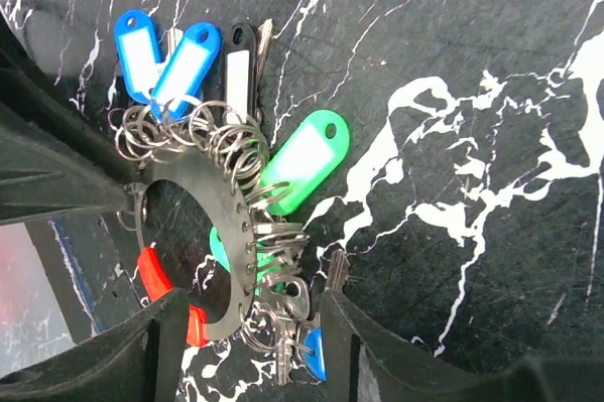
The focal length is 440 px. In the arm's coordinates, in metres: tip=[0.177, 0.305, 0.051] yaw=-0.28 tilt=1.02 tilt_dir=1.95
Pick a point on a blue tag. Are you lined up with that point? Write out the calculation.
Blue tag: at (136, 39)
Spot straight below the gripper: (320, 280)
Gap right in the image ≈ -0.104 m
Gap up in the image ≈ 0.113 m
Image right, in the arm's axes = (cos(yaw), sin(yaw)) = (cos(-0.28), sin(-0.28)) = (0.961, -0.276)
Image up, in the arm's axes = (-sin(yaw), cos(yaw)) = (0.276, 0.961)
Move = gap right * image right + gap up * image up = -0.104 * (0.961, -0.276) + 0.113 * (0.276, 0.961) = (-0.069, 0.137) m
Goal = tip + move = (0.177, 0.305) + (-0.069, 0.137) = (0.108, 0.442) m
Length of the move = sqrt((-0.069)^2 + 0.137^2) = 0.153 m
Lined up (within 0.02 m)? 0.153 >= 0.02, so no
